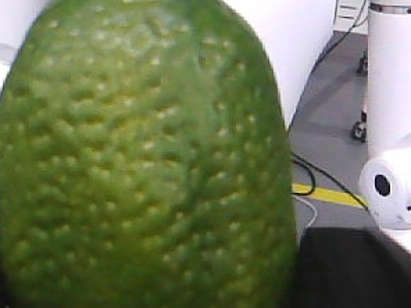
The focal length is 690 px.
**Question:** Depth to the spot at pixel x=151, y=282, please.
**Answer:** About 10.5 cm from the camera.

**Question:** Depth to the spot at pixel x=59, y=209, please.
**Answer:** About 10.5 cm from the camera.

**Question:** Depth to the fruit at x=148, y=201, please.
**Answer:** About 10.3 cm from the camera.

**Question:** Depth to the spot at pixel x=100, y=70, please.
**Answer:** About 10.3 cm from the camera.

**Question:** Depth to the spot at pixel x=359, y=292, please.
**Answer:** About 10.4 cm from the camera.

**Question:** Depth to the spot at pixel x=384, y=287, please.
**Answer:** About 10.5 cm from the camera.

